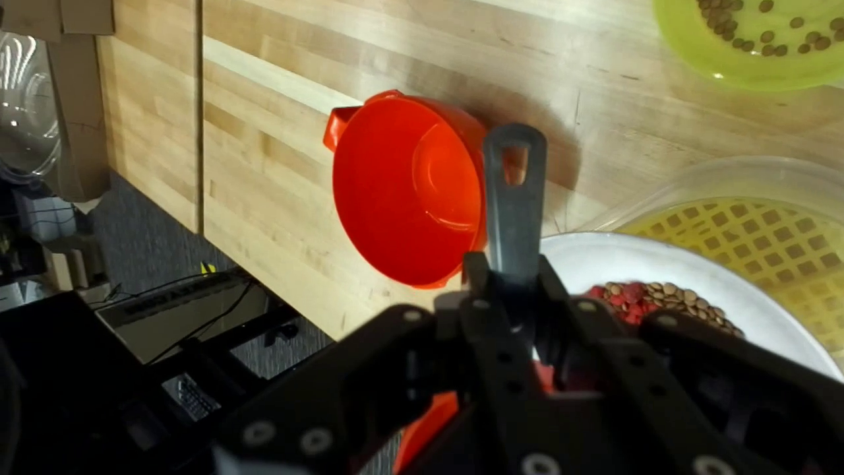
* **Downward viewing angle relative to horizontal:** 49°
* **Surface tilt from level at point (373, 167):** 76°
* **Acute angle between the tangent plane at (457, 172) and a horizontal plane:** 1°
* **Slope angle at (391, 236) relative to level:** 77°
